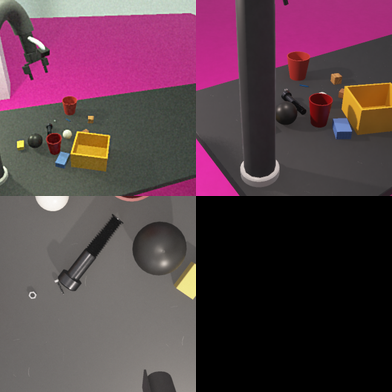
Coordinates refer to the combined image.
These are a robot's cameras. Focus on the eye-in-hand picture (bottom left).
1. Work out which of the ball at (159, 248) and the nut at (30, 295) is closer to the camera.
the ball
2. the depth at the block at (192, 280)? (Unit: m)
0.427 metres
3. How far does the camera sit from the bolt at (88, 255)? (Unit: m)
0.418 metres
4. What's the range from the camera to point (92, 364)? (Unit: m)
0.480 metres
